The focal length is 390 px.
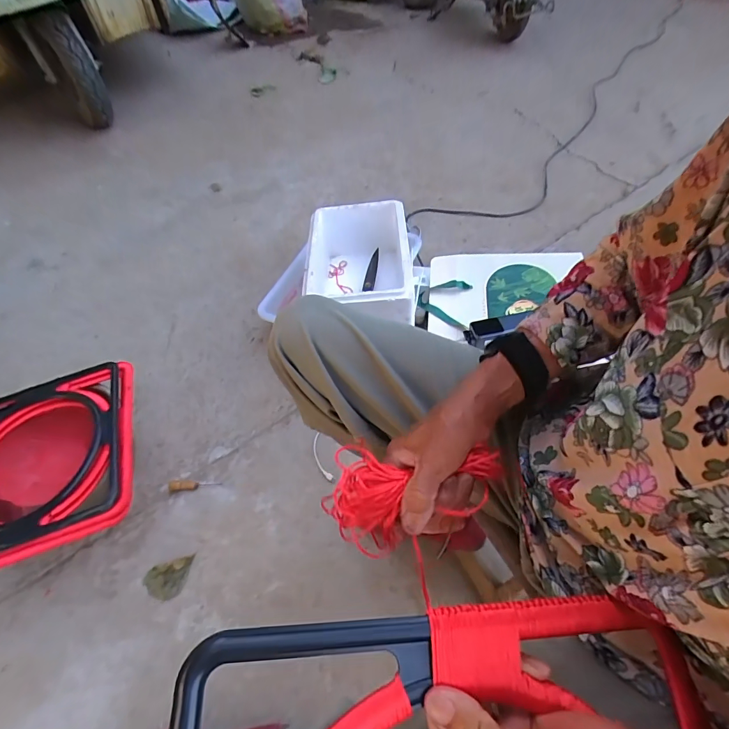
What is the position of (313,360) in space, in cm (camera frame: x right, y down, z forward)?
(-5.8, -0.4, 43.9)

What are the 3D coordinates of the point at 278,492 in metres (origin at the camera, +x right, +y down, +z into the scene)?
(-0.171, 0.255, 0.780)

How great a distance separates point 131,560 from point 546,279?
103.2cm

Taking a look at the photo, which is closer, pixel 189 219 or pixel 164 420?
pixel 164 420

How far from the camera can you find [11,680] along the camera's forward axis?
633 millimetres

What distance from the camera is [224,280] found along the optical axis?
1132mm

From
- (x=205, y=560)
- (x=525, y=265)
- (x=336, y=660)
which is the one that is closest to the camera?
(x=336, y=660)

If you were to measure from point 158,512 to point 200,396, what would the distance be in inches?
9.91

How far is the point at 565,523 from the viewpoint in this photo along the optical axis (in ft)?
1.027

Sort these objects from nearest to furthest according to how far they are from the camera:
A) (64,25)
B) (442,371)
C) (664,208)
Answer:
(664,208), (442,371), (64,25)

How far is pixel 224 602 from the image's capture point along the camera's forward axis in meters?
0.660

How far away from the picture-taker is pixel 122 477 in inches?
26.56

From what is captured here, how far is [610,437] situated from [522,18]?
6.942 feet

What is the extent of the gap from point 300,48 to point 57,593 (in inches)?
93.75

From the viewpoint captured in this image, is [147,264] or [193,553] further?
[147,264]

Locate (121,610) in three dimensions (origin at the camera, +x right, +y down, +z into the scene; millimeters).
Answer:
(-420, 425, 675)

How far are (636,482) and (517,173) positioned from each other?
1.282 m

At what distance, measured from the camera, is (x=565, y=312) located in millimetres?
342

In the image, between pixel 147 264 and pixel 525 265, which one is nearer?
pixel 525 265

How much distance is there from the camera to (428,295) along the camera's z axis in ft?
3.097

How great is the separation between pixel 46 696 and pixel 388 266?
1014 millimetres

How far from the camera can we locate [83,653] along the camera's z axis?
2.132 feet

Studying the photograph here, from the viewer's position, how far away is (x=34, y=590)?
2.300ft
